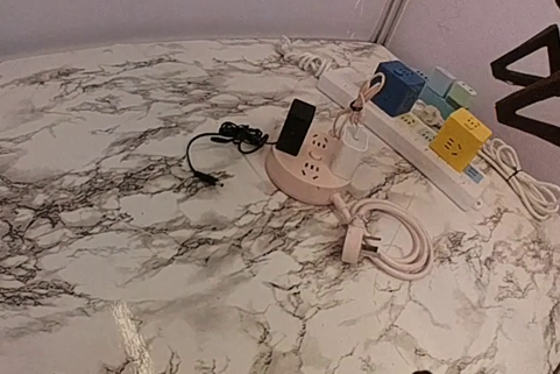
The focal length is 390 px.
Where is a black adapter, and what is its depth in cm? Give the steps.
Location: (302, 113)
Opposite edges: (286, 153), (305, 103)
Apparent span = √((305 − 286)² + (153 − 103)²) = 53 px
Real span ≈ 5.8 cm
Depth = focal length × real span ÷ apparent span = 390 × 5.8 ÷ 53 = 42.7 cm
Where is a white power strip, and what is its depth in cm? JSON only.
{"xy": [408, 134], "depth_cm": 51.5}
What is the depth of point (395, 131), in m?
0.520
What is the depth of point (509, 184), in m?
0.560
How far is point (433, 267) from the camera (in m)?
0.396
